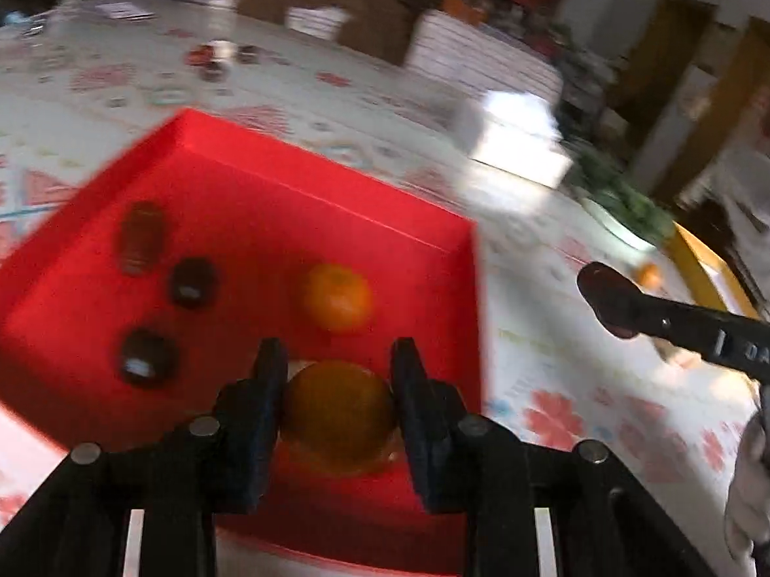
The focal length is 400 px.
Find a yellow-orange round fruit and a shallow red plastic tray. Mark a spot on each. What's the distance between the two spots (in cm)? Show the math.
Yellow-orange round fruit: at (335, 294), depth ≈ 19.3 cm
Shallow red plastic tray: at (267, 209), depth ≈ 26.4 cm
Difference in the image plane ≈ 6.6 cm
Depth difference = 26.4 - 19.3 = 7.1 cm
Total distance = √(difference in the image plane² + depth difference²) = √(6.6² + 7.1²) = 9.7 cm
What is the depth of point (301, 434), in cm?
9.4
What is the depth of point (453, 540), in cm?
13.7
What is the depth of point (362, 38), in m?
0.84
